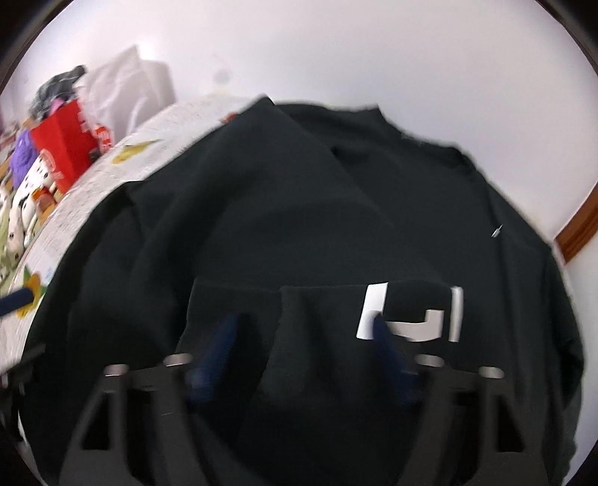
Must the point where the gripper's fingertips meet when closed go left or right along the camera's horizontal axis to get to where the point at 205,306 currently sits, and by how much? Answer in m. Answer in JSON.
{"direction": "left", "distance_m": 0.056}

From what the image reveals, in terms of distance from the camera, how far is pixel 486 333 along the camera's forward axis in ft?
0.48

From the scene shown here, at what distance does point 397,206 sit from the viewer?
0.21 meters

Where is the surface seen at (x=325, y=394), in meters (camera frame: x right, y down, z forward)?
(0.012, 0.071, 0.102)

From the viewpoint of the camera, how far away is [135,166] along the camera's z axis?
20.8cm

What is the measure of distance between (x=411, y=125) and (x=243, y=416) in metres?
0.40

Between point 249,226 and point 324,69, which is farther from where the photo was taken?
point 324,69

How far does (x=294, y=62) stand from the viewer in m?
0.27

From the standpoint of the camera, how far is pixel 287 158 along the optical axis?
7.46 inches

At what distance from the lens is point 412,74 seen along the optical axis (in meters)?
0.23

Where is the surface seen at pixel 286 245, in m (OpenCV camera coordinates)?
(-0.011, -0.006, 0.157)

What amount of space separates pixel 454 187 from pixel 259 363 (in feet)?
1.01

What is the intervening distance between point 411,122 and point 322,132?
16.7 cm

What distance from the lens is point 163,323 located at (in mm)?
119

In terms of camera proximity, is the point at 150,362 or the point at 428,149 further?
the point at 428,149

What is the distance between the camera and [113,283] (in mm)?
122

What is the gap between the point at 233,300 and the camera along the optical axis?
0.413 feet

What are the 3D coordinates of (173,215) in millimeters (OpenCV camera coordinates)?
(-92, -28, 146)

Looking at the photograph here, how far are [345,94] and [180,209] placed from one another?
0.30m

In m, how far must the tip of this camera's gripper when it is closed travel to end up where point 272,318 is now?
0.02

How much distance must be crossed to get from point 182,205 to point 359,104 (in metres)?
0.31

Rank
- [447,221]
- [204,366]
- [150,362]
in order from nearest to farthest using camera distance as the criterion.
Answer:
[204,366]
[150,362]
[447,221]

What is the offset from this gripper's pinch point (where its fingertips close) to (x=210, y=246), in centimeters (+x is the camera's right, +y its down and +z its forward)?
(-6.5, -4.2, 2.3)

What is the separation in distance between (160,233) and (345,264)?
0.13 metres

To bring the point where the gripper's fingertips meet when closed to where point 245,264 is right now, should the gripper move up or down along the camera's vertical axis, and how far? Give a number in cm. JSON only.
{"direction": "up", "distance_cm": 3.0}

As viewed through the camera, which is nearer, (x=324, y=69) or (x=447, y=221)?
(x=447, y=221)

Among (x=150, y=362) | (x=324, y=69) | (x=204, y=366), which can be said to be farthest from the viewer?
(x=324, y=69)
